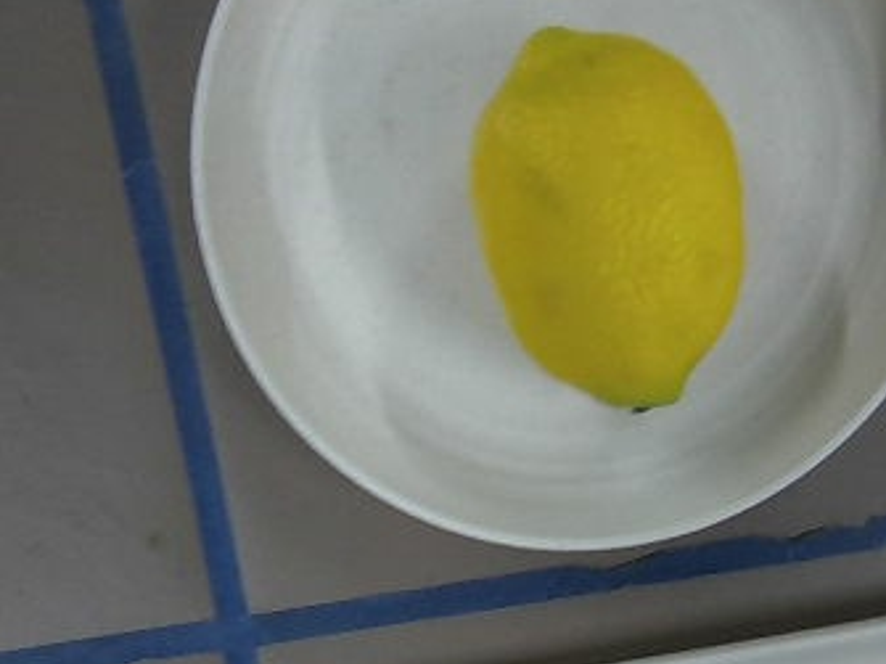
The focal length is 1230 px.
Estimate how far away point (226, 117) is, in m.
0.314
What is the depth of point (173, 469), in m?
0.357
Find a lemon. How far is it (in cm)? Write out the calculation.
Position in the image: (606, 162)
Edge pixels: (608, 35), (608, 400)
Size in the image = 400 - 35 = 365 px
True size: about 8.5 cm
Distance from the camera = focal length * true size / size in the image = 1230 * 8.5 / 365 = 28.6 cm
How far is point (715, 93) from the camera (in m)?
0.328
